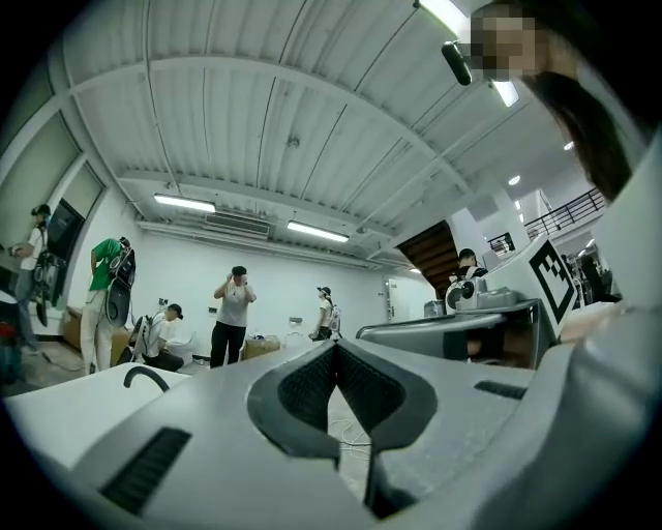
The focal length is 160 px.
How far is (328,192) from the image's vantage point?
2.369 m

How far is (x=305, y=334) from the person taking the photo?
337.0 cm

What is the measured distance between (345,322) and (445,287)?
2760 millimetres

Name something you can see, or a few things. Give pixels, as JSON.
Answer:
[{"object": "spout", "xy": [140, 369]}]

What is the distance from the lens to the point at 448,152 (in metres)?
1.346

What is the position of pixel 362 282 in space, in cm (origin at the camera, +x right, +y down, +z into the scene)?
(87.6, 57.2, 453.1)

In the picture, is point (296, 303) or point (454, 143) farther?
point (296, 303)

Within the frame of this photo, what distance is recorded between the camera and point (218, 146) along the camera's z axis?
1.459 meters

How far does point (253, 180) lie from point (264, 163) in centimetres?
39.9

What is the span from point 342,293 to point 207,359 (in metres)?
3.487

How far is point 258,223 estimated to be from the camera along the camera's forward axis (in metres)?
2.875

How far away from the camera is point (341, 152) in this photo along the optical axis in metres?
1.715

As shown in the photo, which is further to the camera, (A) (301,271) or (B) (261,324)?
(A) (301,271)

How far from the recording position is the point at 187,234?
261.9 cm

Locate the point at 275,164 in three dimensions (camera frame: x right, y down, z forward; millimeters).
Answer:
(-776, -1343, 1850)

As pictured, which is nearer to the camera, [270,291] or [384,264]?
[270,291]

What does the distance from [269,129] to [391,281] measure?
4.745 metres

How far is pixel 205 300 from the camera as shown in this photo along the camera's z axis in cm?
267.7
